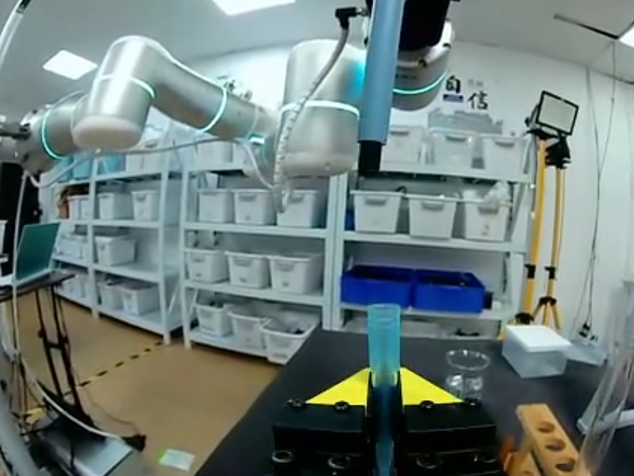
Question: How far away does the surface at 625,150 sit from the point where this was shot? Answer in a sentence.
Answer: Its depth is about 1.71 m.

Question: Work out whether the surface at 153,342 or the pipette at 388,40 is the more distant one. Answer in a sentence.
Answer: The surface at 153,342 is further.

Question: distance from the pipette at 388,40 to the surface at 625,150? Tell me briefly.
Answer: Roughly 3.14 m.

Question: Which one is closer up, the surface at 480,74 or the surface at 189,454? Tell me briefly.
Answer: The surface at 189,454.

